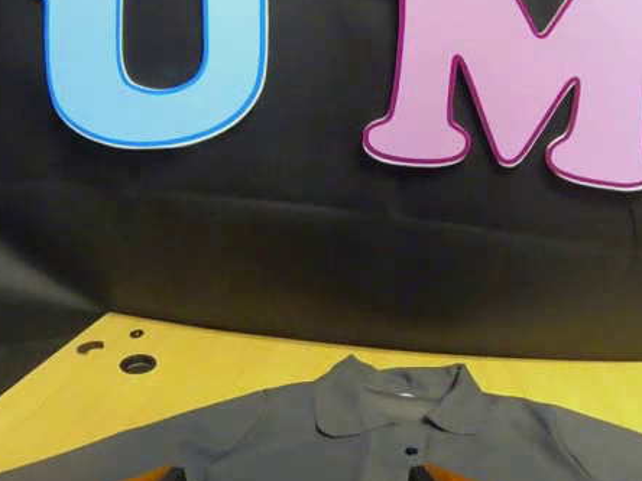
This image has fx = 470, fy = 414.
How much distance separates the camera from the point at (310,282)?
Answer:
approx. 60.9 cm
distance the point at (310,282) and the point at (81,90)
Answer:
approx. 41.4 cm
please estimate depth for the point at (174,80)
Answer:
approx. 48.6 cm
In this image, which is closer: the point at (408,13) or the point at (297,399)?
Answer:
the point at (408,13)
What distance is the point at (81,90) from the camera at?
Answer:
approx. 49.8 cm
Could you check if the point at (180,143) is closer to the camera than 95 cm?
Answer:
yes
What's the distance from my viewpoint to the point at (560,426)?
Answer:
approx. 45.5 cm
